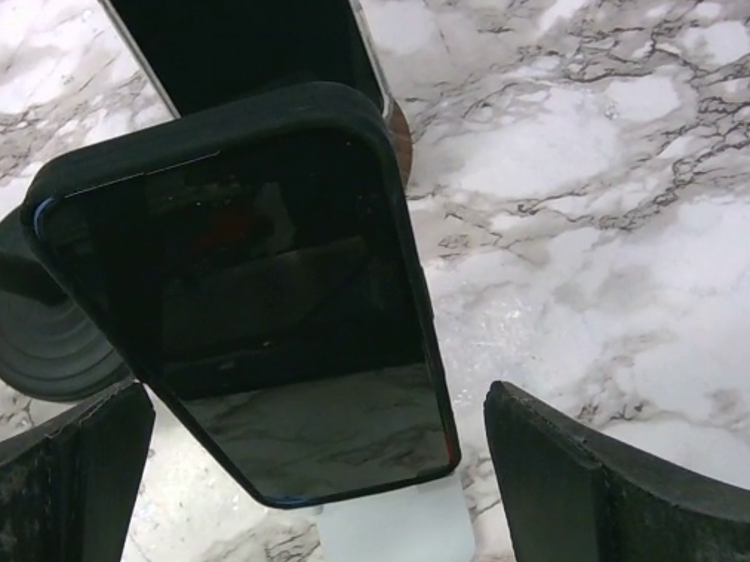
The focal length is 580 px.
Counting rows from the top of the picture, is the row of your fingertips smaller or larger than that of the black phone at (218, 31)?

Larger

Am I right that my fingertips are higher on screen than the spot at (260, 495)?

Yes

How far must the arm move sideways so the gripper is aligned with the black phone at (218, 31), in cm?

Left: 3.2cm

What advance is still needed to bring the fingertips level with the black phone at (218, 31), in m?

0.113m

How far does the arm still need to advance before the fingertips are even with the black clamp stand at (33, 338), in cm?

9.8cm

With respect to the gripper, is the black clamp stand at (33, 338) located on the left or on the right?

Left

